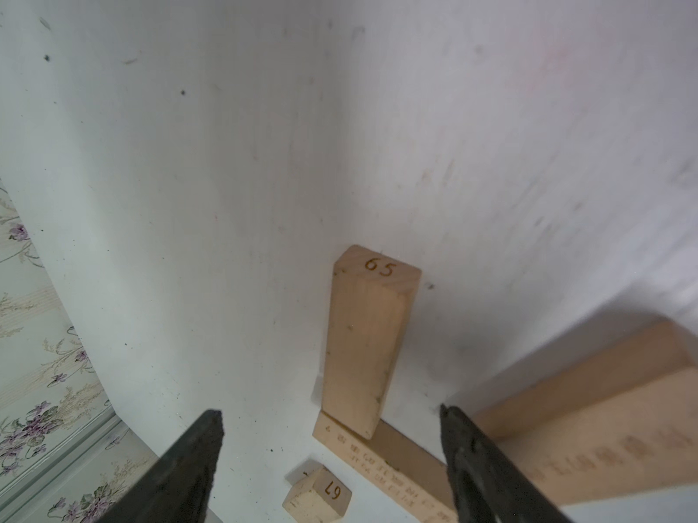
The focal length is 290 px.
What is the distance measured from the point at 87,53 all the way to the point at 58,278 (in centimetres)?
31.1

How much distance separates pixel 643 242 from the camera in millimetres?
64

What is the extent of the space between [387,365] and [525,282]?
4.6 cm

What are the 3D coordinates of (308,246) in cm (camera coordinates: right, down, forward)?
(-1.6, -0.5, 11.0)

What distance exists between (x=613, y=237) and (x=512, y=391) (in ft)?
0.175

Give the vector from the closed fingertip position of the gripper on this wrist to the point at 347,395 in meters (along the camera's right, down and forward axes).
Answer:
(0.004, 0.000, 0.019)

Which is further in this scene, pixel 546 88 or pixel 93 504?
pixel 93 504

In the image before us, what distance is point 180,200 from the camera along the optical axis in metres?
0.136

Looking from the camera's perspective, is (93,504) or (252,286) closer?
(252,286)

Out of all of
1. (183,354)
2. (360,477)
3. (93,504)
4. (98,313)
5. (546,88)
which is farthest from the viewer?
(93,504)

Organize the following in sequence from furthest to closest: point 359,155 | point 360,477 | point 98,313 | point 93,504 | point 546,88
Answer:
1. point 93,504
2. point 98,313
3. point 360,477
4. point 359,155
5. point 546,88

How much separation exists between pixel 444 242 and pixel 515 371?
0.145 ft

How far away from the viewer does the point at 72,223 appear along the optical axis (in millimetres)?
220

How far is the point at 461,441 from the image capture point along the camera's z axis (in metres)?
0.084

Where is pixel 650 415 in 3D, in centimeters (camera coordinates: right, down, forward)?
(6.4, 3.1, 6.6)

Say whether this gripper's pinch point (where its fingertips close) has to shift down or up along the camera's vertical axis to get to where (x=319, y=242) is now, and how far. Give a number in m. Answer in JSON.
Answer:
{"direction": "up", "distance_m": 0.056}

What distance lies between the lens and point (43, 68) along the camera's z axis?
143 mm

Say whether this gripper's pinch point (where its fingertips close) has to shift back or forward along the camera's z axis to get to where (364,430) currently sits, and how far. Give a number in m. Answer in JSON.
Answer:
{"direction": "forward", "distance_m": 0.024}

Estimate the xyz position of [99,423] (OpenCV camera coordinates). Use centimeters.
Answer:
(-48.0, 29.1, 53.9)

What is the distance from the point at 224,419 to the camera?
0.815ft

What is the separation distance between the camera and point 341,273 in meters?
0.089

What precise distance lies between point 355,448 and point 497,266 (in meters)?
0.098

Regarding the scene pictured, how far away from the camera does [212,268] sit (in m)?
0.150

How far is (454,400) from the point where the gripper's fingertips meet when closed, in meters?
0.045

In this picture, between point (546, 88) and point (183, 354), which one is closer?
point (546, 88)

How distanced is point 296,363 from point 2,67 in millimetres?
243

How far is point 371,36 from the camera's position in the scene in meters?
0.069
